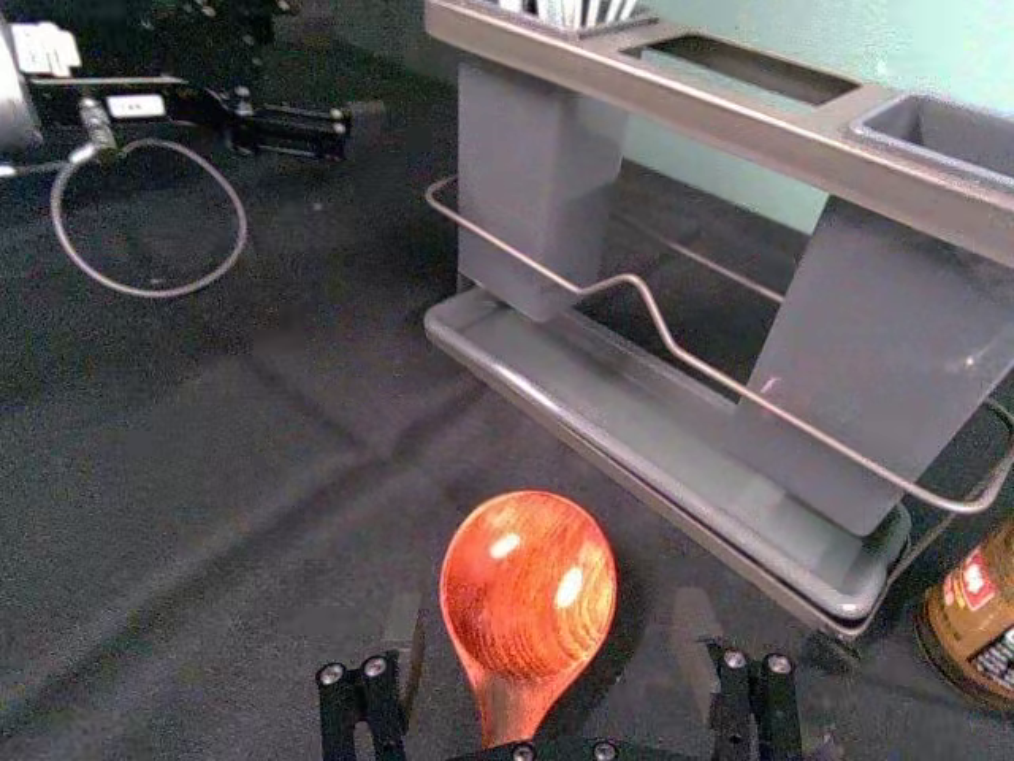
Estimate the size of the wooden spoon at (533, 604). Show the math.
True span ≈ 6.6 cm
Edges: (499, 496), (561, 693)
Apparent span = √((561 − 499)² + (693 − 496)²) = 207 px
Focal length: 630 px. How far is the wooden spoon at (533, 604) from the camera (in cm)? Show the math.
Depth = focal length × true span / apparent span = 630 × 6.6 / 207 = 20.1 cm
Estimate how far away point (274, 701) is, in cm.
20.4
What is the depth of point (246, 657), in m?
0.213
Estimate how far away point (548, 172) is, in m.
0.237
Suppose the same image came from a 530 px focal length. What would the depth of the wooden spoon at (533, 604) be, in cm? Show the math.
Depth = focal length × true span / apparent span = 530 × 6.6 / 207 = 16.9 cm
